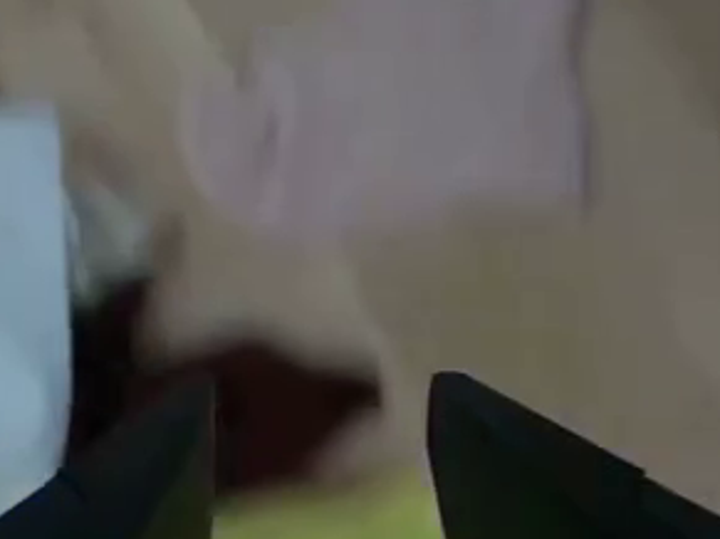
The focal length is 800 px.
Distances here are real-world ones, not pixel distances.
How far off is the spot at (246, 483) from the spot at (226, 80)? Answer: 5.9 inches
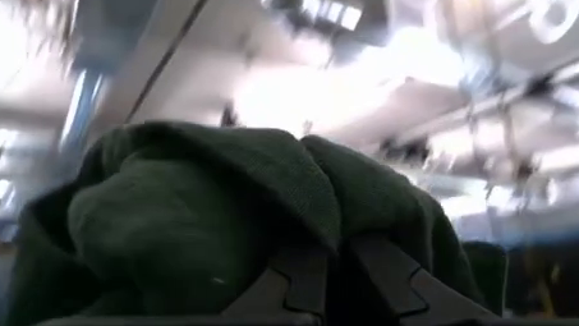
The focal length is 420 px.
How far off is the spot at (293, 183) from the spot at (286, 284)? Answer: 1.1 inches
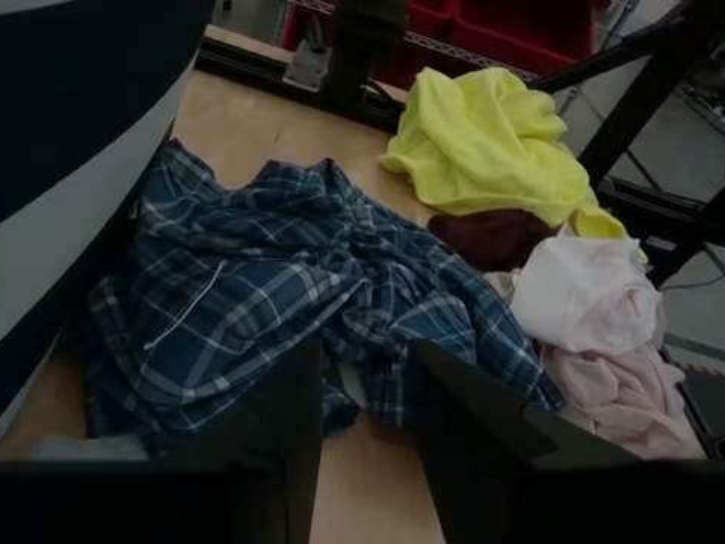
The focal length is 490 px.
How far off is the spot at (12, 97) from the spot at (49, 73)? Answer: 0.6 inches
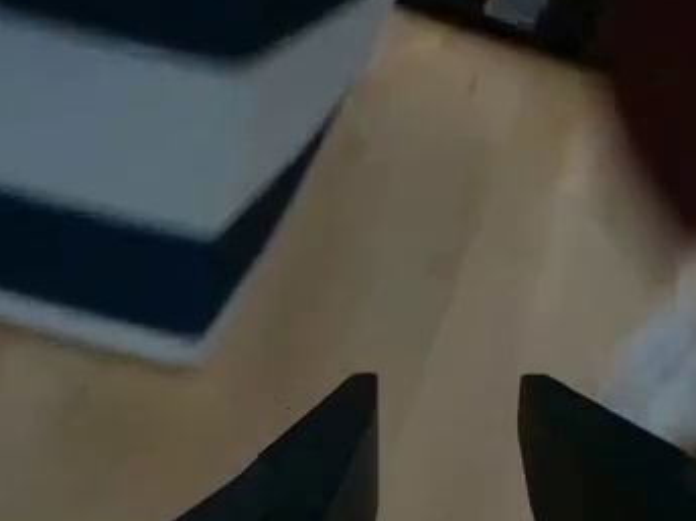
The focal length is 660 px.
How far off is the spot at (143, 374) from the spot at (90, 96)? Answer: 5.4 inches
